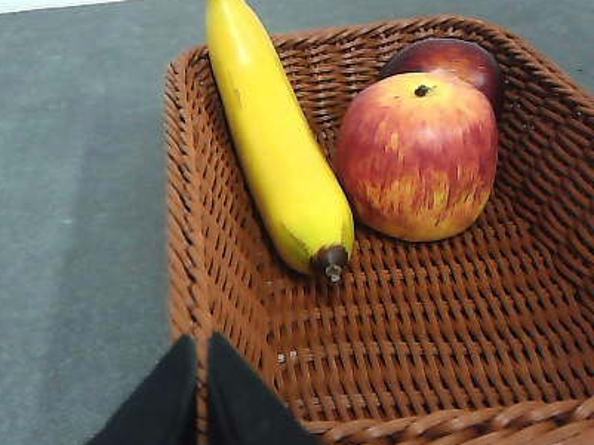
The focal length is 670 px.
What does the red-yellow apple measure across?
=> 6.8 centimeters
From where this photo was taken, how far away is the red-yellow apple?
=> 28.0 centimeters
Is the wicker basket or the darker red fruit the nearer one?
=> the wicker basket
